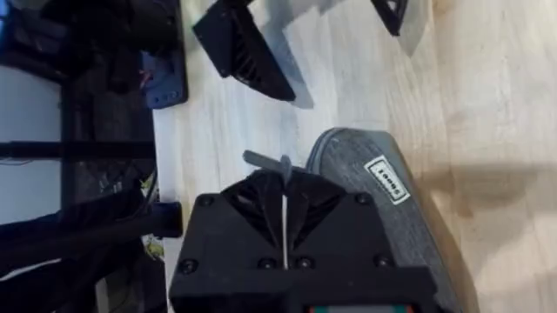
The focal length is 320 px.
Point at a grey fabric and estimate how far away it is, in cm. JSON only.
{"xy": [346, 148], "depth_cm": 23.8}
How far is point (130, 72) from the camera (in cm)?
184.7
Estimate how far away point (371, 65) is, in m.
0.294
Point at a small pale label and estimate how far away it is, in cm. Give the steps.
Location: (378, 166)
Endpoints: (373, 160), (402, 201)
Size in the image = √((402 − 373)² + (201 − 160)²) = 50 px
Actual size ≈ 3.7 cm
Distance from the camera = focal length × actual size / size in the image = 320 × 3.7 / 50 = 23.7 cm
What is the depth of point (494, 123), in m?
0.247
